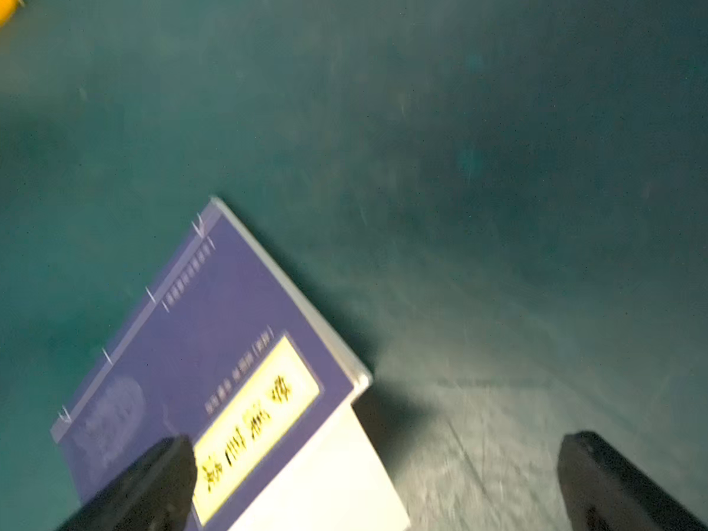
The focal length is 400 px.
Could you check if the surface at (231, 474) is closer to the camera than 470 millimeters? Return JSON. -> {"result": true}
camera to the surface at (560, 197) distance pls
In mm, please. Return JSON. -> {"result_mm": 173}
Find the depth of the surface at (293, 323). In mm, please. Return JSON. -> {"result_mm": 198}
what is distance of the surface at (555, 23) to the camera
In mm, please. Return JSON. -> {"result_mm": 174}
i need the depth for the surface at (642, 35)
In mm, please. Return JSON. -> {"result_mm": 163}
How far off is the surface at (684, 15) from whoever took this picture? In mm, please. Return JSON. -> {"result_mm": 158}
